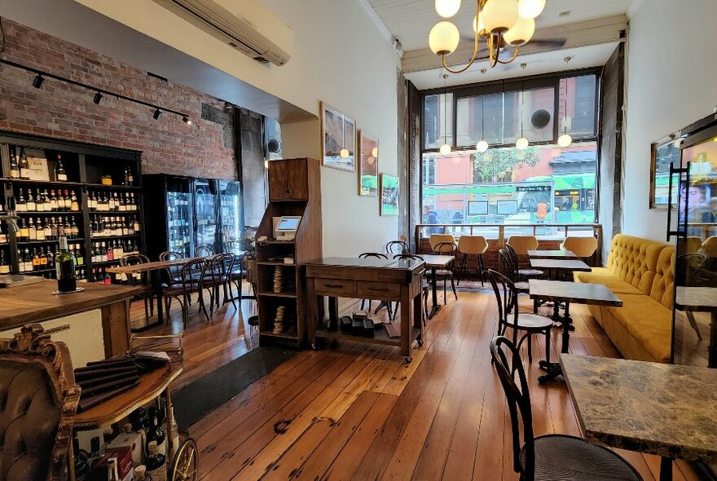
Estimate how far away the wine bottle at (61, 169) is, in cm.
493.0
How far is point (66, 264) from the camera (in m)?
2.037
